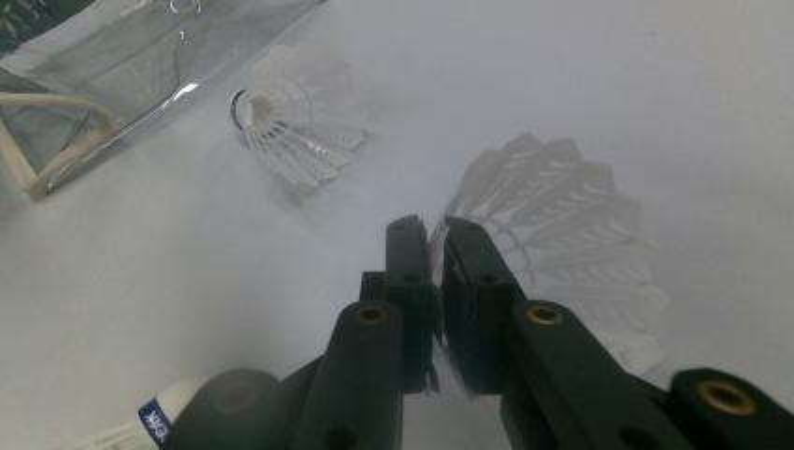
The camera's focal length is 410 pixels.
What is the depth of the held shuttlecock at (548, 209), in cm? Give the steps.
Physical size ≈ 9.7 cm
Endpoints: (490, 150), (656, 320)
Apparent size = sqrt((656 - 490)^2 + (320 - 150)^2) = 238 px
Depth = focal length * physical size / apparent size = 410 * 9.7 / 238 = 16.7 cm
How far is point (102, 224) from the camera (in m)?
0.228
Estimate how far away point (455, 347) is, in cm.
8.6
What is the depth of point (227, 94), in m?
0.272
